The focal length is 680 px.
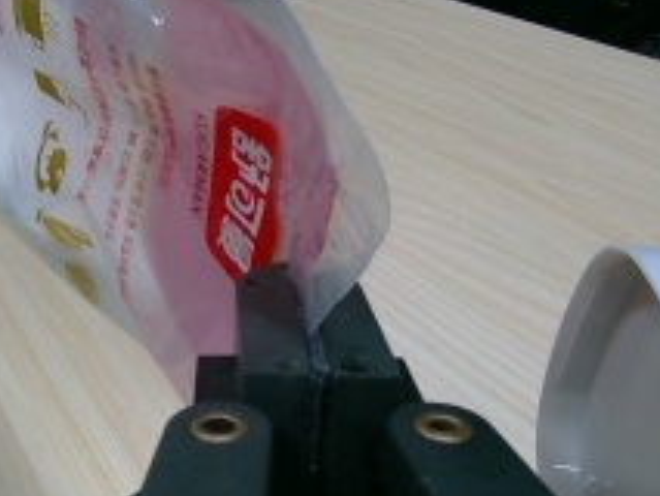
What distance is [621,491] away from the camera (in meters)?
0.140

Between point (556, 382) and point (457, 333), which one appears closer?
point (556, 382)

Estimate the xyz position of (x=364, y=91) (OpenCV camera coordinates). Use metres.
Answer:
(0.024, -0.118, 0.523)

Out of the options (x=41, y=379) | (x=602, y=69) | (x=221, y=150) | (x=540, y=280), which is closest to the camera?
(x=221, y=150)

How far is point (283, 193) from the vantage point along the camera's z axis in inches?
4.41

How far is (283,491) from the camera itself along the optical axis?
3.15 inches

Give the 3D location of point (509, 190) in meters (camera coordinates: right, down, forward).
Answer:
(0.104, -0.033, 0.419)

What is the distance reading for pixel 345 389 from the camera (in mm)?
80

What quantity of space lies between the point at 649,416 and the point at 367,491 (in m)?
0.077

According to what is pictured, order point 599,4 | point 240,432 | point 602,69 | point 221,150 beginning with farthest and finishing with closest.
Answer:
point 599,4, point 602,69, point 221,150, point 240,432

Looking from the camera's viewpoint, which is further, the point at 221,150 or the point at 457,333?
the point at 457,333

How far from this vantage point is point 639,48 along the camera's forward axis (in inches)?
67.31

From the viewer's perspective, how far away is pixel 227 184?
4.91 inches

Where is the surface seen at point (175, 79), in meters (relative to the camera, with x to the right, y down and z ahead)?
(-0.028, -0.031, 0.121)

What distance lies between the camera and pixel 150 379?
0.327m

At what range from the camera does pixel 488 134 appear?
46.4 cm

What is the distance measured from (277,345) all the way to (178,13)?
0.061 meters

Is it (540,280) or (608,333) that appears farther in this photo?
(540,280)

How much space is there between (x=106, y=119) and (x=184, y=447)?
3.95 inches

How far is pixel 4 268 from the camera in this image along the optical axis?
40.1 centimetres

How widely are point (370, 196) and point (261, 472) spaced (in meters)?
0.045

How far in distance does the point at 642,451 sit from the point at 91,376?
26.8 centimetres

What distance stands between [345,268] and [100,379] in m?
0.269
